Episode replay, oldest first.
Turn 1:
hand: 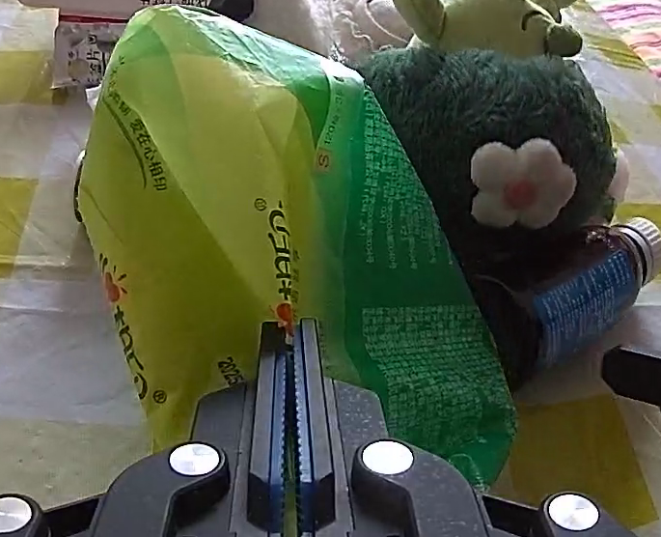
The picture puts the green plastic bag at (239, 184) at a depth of 0.12 m.
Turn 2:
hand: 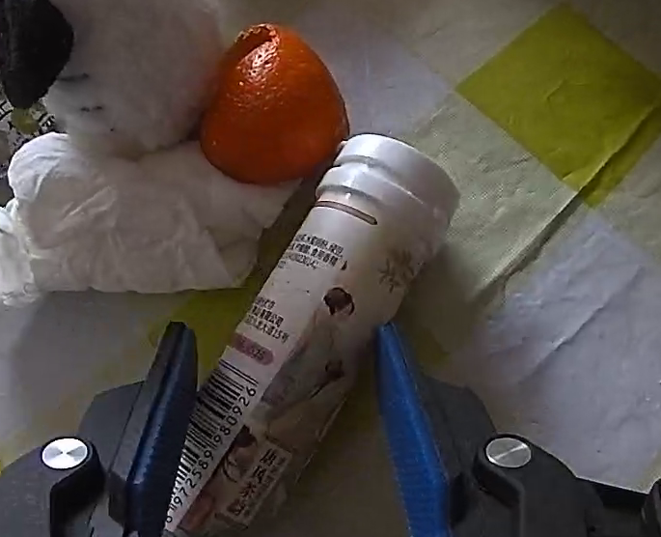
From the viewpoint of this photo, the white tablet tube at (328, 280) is 0.12 m away.
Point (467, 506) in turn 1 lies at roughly 0.07 m from the camera.
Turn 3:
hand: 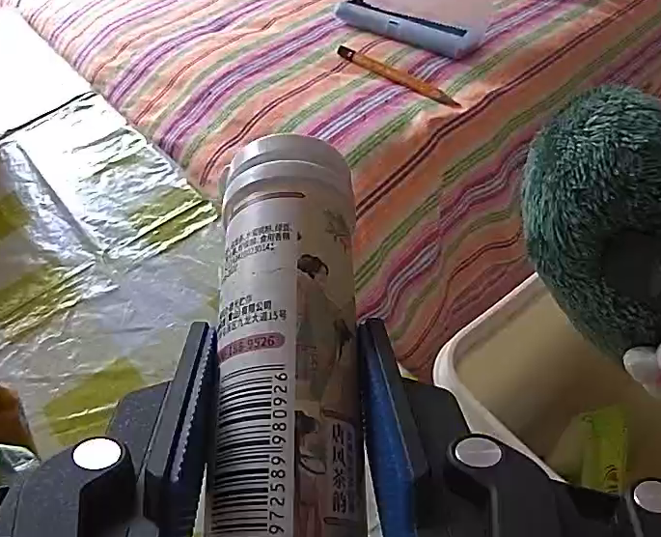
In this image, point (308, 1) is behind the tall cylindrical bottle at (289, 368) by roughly 0.53 m.
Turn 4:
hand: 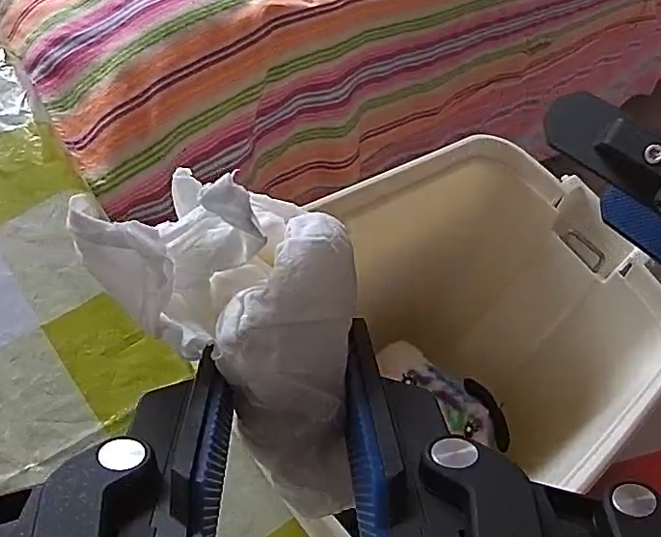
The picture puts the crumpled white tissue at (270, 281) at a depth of 0.10 m.
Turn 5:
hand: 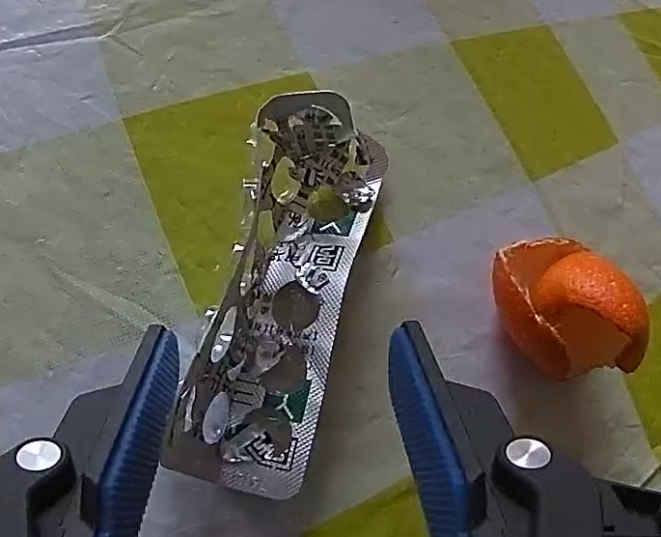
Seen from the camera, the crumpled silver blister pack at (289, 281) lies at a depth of 0.14 m.
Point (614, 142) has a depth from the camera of 0.21 m.
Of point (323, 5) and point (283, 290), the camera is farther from point (323, 5).
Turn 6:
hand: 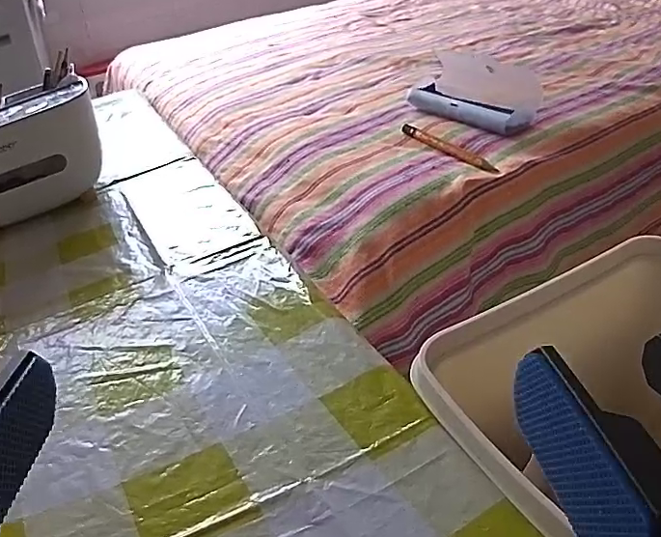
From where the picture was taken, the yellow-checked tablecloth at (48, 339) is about 0.40 m away.
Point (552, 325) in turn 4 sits 0.34 m from the camera.
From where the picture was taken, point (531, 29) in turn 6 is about 0.98 m away.
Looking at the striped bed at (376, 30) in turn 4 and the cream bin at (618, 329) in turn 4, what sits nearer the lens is the cream bin.
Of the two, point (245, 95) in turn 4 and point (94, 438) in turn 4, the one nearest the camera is point (94, 438) in turn 4.
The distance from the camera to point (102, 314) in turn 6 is 0.42 m.
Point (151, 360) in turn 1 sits 0.13 m from the camera.
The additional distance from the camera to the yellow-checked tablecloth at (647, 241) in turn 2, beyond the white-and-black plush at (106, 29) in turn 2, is 0.04 m.
